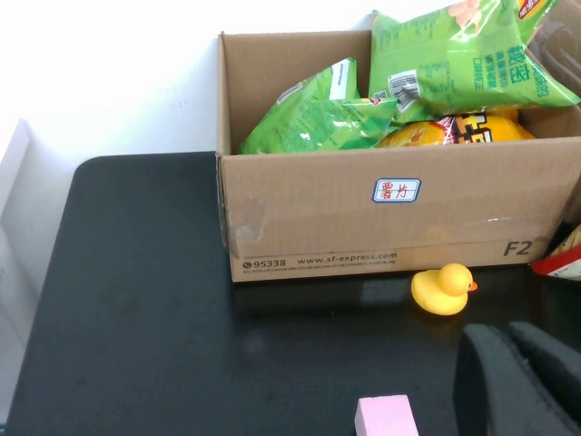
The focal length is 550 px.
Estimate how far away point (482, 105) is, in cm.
48.7
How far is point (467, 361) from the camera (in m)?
0.106
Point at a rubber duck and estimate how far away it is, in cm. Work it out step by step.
Pixel: (440, 291)
Opposite edges: (414, 299), (474, 282)
Size in the image = sqrt((474 - 414)**2 + (299 - 282)**2) = 62 px
Physical size ~ 5.4 cm
Distance = focal length * physical size / size in the image = 550 * 5.4 / 62 = 47.9 cm
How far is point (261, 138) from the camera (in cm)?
51.4
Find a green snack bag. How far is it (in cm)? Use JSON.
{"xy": [457, 59], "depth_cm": 47.1}
